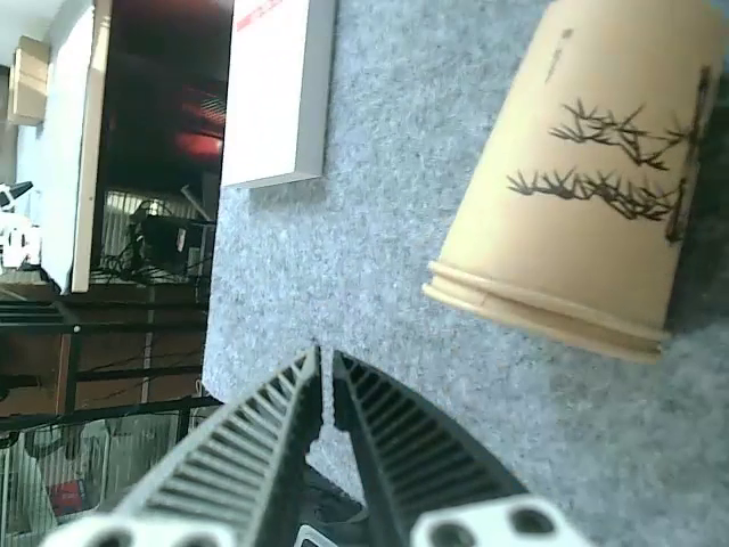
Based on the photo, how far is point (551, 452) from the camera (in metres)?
0.195

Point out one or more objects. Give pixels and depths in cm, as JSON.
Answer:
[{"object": "tipped cup", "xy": [580, 217], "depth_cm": 12.5}]

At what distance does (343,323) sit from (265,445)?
0.670ft

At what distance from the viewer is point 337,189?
1.008ft

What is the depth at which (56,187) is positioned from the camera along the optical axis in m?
1.042

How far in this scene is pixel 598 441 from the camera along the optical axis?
0.181 metres

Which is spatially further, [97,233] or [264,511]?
[97,233]

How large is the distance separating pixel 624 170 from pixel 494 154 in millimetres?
33

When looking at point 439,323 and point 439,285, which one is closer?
point 439,285

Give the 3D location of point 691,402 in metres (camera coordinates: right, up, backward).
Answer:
(0.102, -0.040, -0.160)

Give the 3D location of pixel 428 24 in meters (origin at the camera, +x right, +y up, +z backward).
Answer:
(0.033, 0.123, -0.254)

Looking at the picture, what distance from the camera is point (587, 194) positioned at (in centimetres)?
12.5

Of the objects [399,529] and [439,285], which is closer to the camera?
[399,529]

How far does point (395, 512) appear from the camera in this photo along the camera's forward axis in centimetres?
7.9

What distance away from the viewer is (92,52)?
0.862m

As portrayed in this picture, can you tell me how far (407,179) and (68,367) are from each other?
1212 mm

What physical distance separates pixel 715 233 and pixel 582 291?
65 mm

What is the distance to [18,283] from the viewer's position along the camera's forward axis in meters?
1.467
